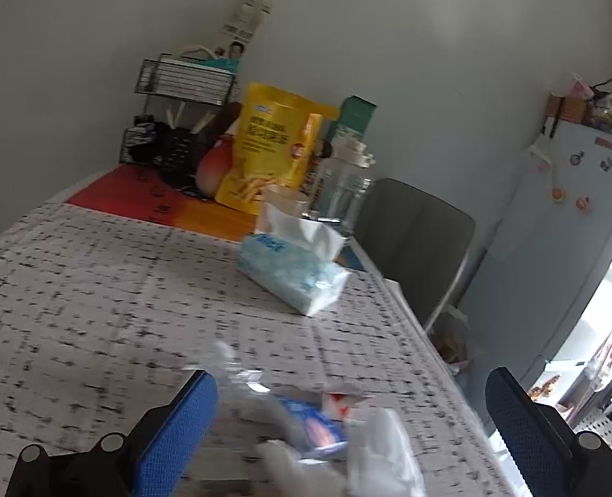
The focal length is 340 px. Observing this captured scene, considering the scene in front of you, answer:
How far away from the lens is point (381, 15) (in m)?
0.873

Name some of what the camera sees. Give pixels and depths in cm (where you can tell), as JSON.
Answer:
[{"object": "tablecloth", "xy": [77, 311], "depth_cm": 29.7}, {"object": "blue packet", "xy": [312, 423], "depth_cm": 22.6}, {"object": "clear plastic wrapper", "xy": [241, 382]}]

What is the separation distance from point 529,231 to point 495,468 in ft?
3.574

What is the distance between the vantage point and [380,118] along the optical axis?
102.1 cm

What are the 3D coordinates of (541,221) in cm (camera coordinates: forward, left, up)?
(103.1, -86.9, 12.0)

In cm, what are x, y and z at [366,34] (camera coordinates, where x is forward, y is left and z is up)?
(89.5, -16.4, 68.1)

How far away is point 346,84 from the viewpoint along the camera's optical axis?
0.958 metres

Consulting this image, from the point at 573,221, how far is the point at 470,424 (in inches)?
38.64

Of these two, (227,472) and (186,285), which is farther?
(186,285)

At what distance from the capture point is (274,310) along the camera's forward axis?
1.424 feet

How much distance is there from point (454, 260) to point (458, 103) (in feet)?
1.979

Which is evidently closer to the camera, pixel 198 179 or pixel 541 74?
pixel 198 179

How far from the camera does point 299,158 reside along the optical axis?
0.737m

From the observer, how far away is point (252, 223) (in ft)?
2.297

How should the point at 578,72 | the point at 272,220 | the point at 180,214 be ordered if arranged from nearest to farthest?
the point at 272,220
the point at 180,214
the point at 578,72

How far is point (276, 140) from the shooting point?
28.07 inches

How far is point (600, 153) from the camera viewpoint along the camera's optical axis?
0.810 metres

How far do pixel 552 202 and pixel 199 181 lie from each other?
3.853 feet
